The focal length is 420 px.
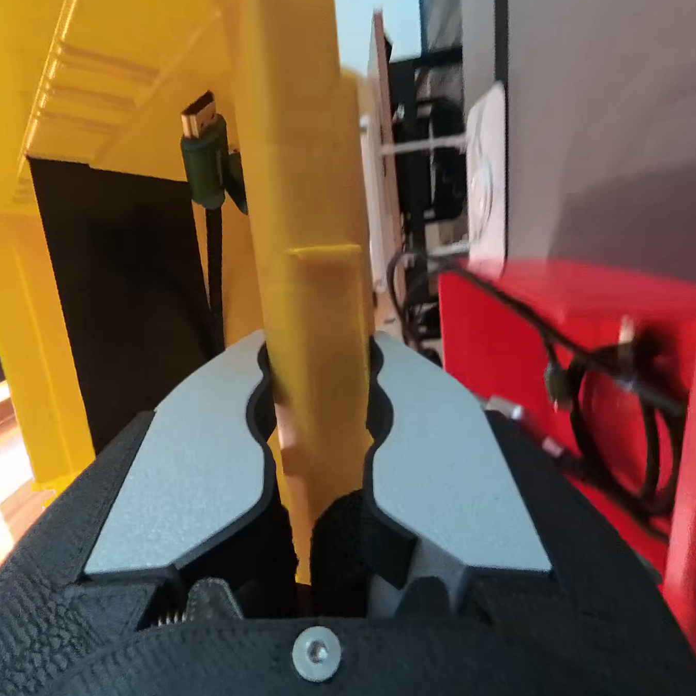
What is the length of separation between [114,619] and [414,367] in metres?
0.080

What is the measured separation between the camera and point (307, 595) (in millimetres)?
110

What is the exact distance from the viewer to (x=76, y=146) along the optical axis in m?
0.168

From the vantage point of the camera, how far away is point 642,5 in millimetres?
270

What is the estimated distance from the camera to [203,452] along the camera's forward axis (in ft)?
0.262

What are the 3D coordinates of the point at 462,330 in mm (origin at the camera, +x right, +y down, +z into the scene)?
(118, -17, 452)

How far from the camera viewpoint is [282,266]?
0.100 m

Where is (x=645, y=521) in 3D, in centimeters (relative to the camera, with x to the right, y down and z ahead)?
(19.6, 11.6, 28.7)

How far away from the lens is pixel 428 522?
6.9 cm

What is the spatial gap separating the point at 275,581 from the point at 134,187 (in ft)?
0.615

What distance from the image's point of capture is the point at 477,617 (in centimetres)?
6.1

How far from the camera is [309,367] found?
0.354 ft

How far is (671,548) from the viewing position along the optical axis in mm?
204

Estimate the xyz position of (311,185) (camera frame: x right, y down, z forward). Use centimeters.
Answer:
(-1.0, -3.9, 10.1)
